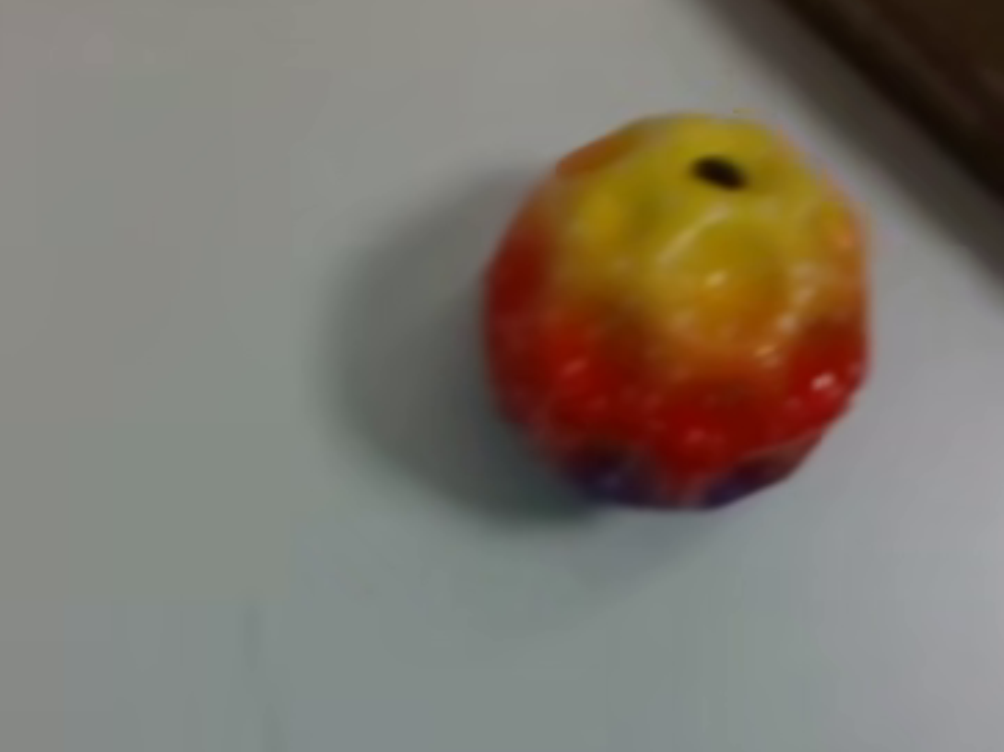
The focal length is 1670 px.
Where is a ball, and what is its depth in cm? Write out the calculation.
Location: (684, 311)
Endpoints: (674, 114), (674, 507)
Size in the image = 507 − 114 = 393 px
Physical size ≈ 6.6 cm
Depth = focal length × physical size ÷ size in the image = 1670 × 6.6 ÷ 393 = 28.0 cm
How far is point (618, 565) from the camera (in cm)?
32.4
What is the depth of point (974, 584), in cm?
33.7
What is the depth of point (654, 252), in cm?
27.0
